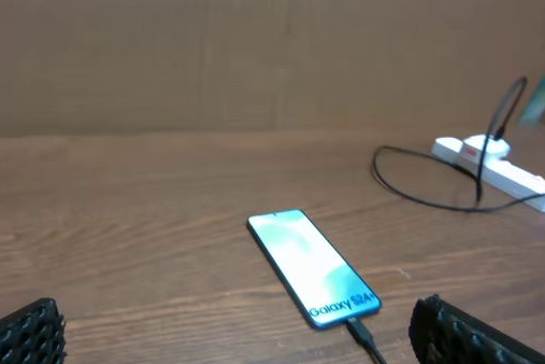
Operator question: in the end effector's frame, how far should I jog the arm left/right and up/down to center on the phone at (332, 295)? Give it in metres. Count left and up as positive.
-0.096, -0.154
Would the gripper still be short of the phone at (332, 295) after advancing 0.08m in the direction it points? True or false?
True
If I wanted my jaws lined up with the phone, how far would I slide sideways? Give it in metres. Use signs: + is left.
-0.096
